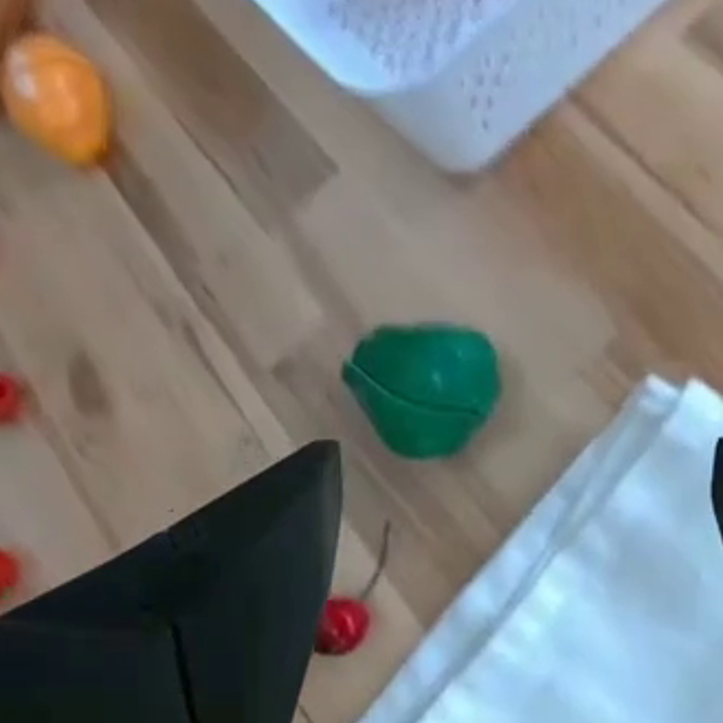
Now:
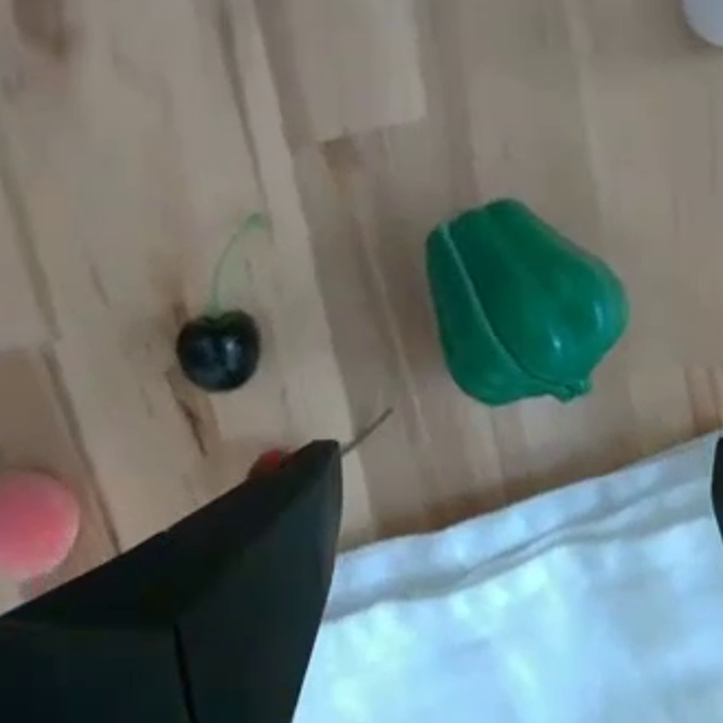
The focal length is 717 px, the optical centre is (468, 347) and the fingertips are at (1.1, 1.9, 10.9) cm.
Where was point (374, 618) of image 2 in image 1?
[446, 704]
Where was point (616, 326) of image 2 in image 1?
[481, 355]
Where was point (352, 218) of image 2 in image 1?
[311, 408]
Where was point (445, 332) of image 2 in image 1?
[376, 423]
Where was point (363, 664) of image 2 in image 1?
out of view
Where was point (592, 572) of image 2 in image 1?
[590, 559]
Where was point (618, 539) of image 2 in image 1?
[591, 518]
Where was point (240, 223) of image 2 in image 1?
[238, 446]
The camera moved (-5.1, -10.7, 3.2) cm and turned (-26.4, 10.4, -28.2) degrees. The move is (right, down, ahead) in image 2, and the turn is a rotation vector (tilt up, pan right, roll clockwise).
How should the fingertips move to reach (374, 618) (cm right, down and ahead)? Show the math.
Same point in image 1: (446, 704)
Lens distortion: small
Corrected for the turn = (446, 704) rotated by (26.4, -10.4, 28.2) degrees = (245, 286)
Shift in y = 286 - 618 = -332 px
Pixels from centre = 286 - 347 = -61 px
Depth = (focal length * move down - pixels from centre * move ahead) / shift = (717 * (-10.7) - (-61) * 3.2) / (-332) = (-7671.9 - (-195.2)) / (-332) = -7476.7 / (-332) = 22.5 cm
Right of the camera = (x - centre x) * depth / focal length = (374 - 468) * 22.5 / 717 = -2.9 cm
Down from the camera = (y - centre y) * depth / focal length = (618 - 347) * 22.5 / 717 = 8.5 cm
From the fingertips = (right, down, depth) - fingertips = (-2.9, 8.5, 22.5) - (1.1, 1.9, 10.9) = (-4.0, 6.6, 11.6) cm
Between the fingers? no
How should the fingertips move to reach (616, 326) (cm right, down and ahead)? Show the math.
Same point in image 1: (481, 355)
Lens distortion: small
Corrected for the turn = (481, 355) rotated by (26.4, -10.4, 28.2) degrees = (429, -16)
Shift in y = -16 - 326 = -342 px
Pixels from centre = -16 - 347 = -363 px
Depth = (focal length * move down - pixels from centre * move ahead) / shift = (717 * (-10.7) - (-363) * 3.2) / (-342) = (-7671.9 - (-1161.6)) / (-342) = -6510.3 / (-342) = 19.0 cm
Right of the camera = (x - centre x) * depth / focal length = (616 - 468) * 19.0 / 717 = 3.9 cm
Down from the camera = (y - centre y) * depth / focal length = (326 - 347) * 19.0 / 717 = -0.6 cm
From the fingertips = (right, down, depth) - fingertips = (3.9, -0.6, 19.0) - (1.1, 1.9, 10.9) = (2.8, -2.5, 8.1) cm
Between the fingers? no
